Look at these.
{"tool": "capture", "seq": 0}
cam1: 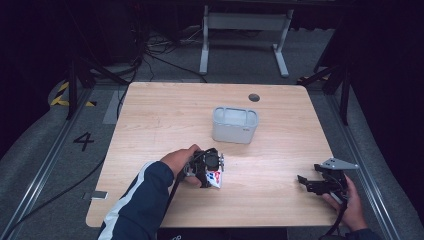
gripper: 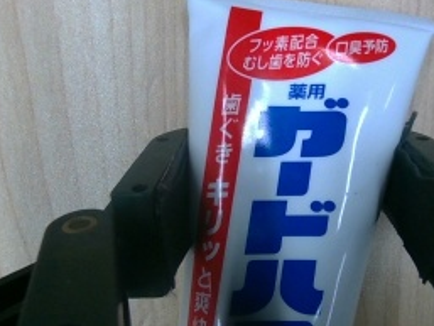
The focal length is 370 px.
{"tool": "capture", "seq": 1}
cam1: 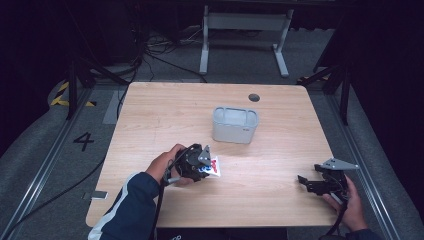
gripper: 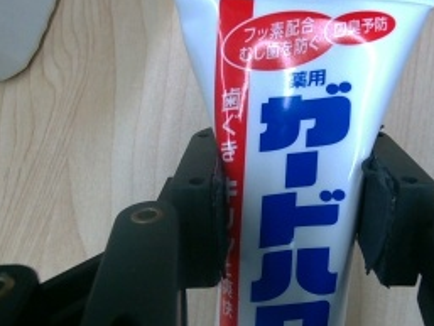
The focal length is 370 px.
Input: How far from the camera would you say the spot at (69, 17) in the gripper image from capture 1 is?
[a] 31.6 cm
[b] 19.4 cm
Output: [b]
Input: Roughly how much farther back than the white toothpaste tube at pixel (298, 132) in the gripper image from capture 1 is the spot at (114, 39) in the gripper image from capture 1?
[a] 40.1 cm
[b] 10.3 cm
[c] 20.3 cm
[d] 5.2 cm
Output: [b]
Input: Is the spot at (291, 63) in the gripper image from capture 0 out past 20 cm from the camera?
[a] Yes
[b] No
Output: [b]
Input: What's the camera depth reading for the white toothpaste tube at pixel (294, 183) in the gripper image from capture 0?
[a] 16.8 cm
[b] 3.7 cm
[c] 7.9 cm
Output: [c]
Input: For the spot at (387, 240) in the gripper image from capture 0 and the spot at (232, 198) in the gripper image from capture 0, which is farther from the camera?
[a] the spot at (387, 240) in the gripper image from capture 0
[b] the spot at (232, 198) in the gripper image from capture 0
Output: [a]
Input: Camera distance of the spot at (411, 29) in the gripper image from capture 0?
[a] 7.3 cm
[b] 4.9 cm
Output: [a]
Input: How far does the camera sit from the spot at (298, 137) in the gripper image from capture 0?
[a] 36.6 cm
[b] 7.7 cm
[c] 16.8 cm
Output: [b]
